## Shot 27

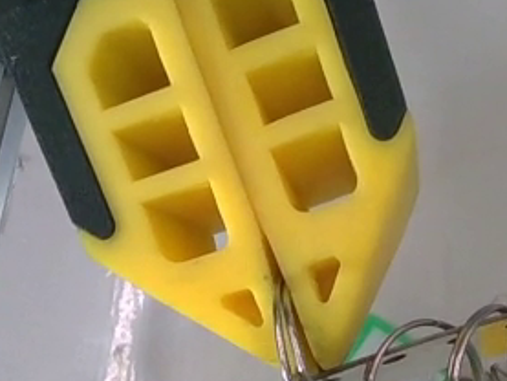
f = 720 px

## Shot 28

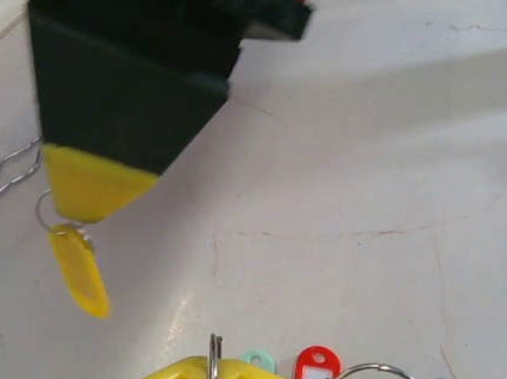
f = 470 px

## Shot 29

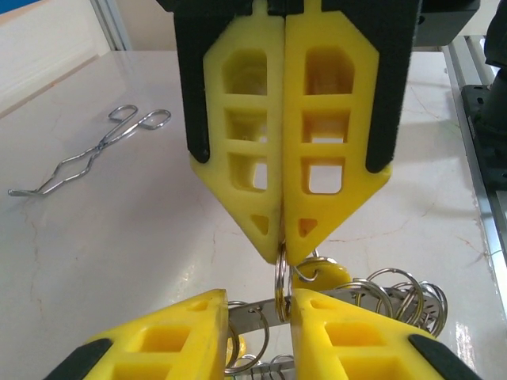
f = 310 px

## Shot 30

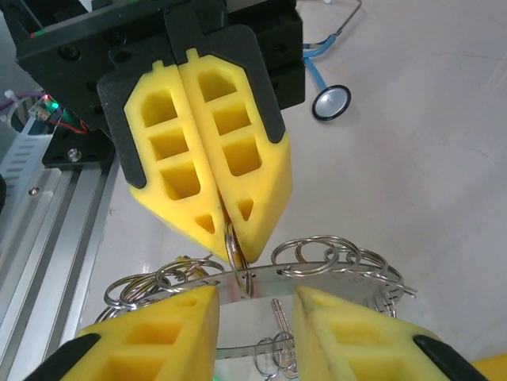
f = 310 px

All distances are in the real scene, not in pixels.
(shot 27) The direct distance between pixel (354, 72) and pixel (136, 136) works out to 3.3 cm.
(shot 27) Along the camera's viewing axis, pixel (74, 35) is 10.5 cm out.
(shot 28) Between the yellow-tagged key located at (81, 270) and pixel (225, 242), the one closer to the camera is the yellow-tagged key located at (81, 270).
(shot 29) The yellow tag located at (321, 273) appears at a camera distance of 10.9 cm.
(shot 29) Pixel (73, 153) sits 42.4 cm from the camera.
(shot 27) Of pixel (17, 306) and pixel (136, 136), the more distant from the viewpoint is pixel (17, 306).
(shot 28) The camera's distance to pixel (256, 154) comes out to 36.8 cm.
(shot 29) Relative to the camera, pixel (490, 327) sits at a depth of 20.7 cm.
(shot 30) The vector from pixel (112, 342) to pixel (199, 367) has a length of 1.9 cm.
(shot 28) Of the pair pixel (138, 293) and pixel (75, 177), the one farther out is pixel (138, 293).
